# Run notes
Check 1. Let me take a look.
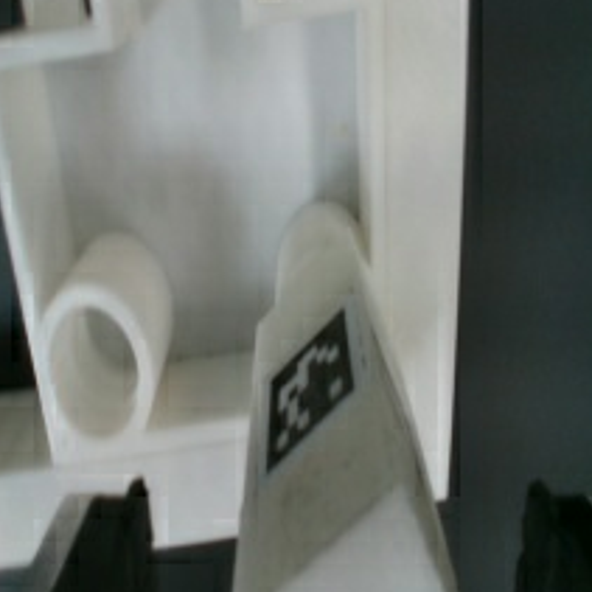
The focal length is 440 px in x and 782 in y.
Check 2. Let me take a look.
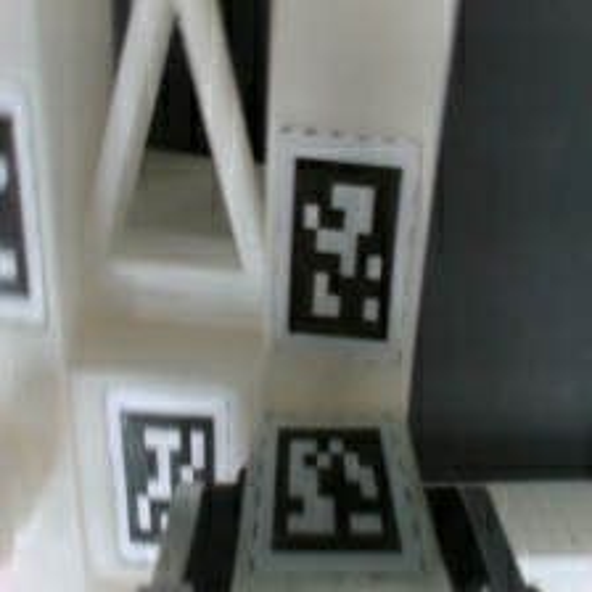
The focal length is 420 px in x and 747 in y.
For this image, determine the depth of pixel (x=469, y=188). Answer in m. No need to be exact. approx. 0.18 meters
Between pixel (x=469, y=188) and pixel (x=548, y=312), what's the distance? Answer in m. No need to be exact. approx. 0.05 meters
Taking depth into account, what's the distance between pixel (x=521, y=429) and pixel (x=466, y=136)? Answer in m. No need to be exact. approx. 0.09 meters
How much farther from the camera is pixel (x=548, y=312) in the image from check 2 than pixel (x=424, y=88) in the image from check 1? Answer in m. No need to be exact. 0.07 meters
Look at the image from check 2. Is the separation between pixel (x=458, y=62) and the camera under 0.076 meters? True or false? false
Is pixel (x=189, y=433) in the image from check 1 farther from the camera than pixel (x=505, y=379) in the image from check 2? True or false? false
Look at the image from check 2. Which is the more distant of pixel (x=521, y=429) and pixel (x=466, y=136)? pixel (x=521, y=429)
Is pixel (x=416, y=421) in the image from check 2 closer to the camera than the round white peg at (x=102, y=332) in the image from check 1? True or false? false
